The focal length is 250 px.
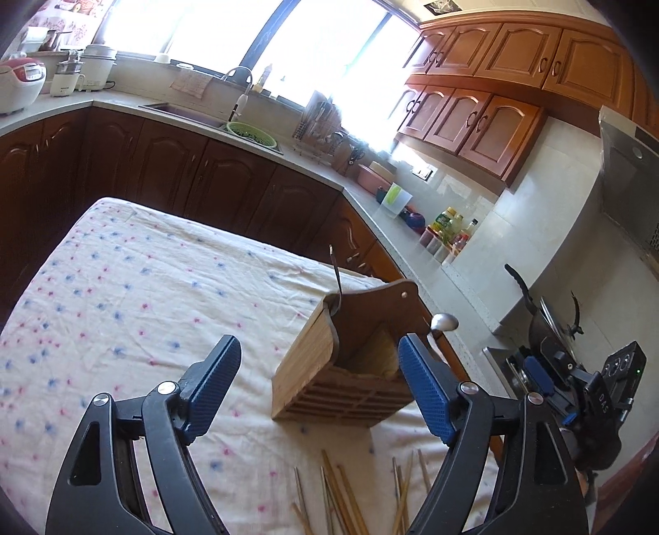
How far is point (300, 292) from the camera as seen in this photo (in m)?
0.452

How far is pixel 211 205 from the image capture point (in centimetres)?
116.5

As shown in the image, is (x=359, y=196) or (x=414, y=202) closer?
(x=359, y=196)

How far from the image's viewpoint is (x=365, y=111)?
1677 mm

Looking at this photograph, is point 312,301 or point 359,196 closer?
point 312,301

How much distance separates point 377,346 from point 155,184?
1.254 meters

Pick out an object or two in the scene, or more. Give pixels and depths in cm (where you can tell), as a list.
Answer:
- fork [338,280]
- spoon [443,323]: 27.0 cm
- floral cloth [123,288]: 25.7 cm
- wok [547,324]
- wooden utensil holder [350,366]
- green colander [252,134]

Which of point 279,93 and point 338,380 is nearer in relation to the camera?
point 338,380

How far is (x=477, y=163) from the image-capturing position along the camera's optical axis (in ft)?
2.818

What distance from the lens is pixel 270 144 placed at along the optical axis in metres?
1.247

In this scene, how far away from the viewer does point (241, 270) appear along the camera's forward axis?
0.417 m

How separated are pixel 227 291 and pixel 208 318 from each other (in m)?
0.064

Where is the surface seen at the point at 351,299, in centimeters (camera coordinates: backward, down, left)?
(-23.4, 2.7, -3.2)

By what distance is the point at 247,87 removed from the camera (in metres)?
1.198

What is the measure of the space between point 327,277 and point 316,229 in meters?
0.885

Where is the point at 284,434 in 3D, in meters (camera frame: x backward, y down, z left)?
(-0.233, 0.178, 0.035)

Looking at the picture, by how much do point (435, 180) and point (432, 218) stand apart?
286 millimetres

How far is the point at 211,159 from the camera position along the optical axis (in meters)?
1.029
